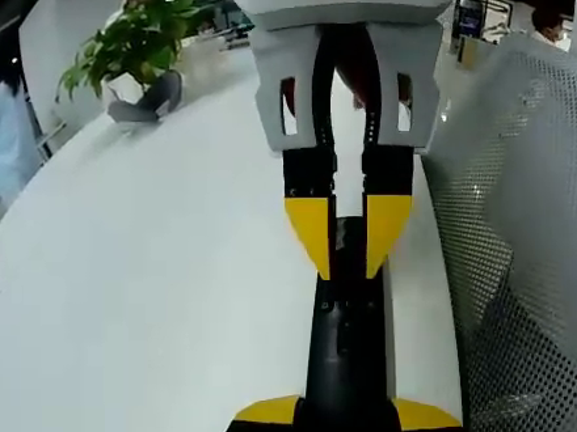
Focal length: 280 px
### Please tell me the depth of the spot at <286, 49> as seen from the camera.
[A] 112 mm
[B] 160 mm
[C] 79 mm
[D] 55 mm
[A] 112 mm

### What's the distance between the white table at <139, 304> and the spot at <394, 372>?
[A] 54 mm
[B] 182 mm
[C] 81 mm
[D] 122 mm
[B] 182 mm

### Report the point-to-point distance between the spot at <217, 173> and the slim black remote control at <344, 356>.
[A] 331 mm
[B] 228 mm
[B] 228 mm

